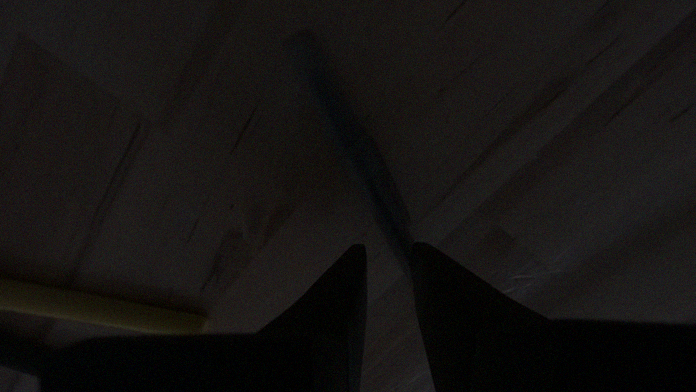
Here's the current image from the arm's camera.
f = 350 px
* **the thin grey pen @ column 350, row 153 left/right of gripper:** left
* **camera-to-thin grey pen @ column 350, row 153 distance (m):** 0.103
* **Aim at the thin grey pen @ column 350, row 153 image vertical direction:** up
